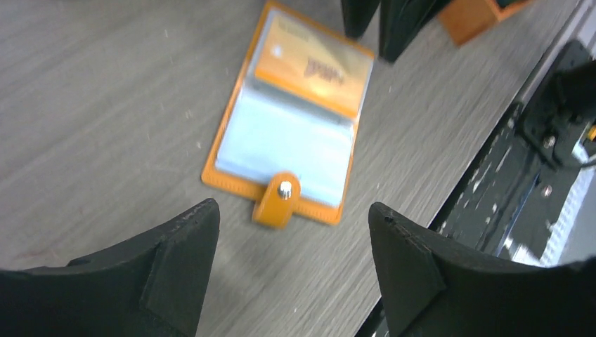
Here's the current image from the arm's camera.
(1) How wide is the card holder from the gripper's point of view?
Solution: 10.1 centimeters.
